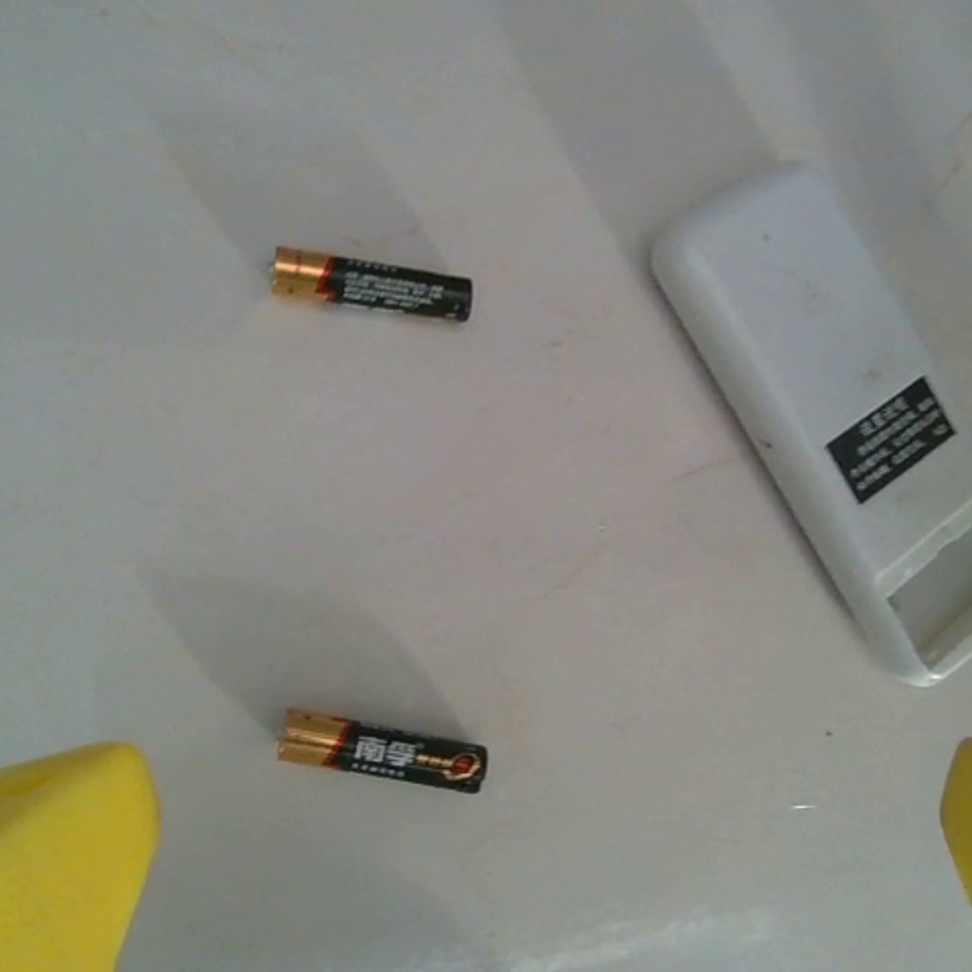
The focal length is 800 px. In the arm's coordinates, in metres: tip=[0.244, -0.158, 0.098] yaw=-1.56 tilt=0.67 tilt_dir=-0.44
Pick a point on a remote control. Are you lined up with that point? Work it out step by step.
Remote control: pixel (839, 406)
Spot straight below the gripper: (421, 698)
Offset right in the image ≈ 0.097 m
Offset up in the image ≈ 0.066 m
Image right, in the arm's axes = (cos(yaw), sin(yaw)) = (cos(-1.56), sin(-1.56)) = (0.011, -1.000)
Image up, in the arm's axes = (-sin(yaw), cos(yaw)) = (1.000, 0.011)
Move = offset right × image right + offset up × image up = 0.097 × (0.011, -1.000) + 0.066 × (1.000, 0.011) = (0.067, -0.096) m
Target = tip + move = (0.244, -0.158) + (0.067, -0.096) = (0.311, -0.254) m
Distance to move = √(0.067² + (-0.096)²) = 0.117 m
Lined up (within 0.02 m)? 0.117 ≥ 0.02, so no
